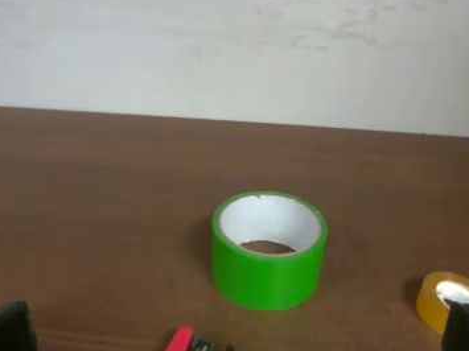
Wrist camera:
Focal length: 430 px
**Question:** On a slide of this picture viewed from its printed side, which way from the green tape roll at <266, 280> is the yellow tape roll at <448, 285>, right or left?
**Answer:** right

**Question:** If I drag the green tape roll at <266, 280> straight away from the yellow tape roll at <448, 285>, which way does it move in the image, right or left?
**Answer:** left

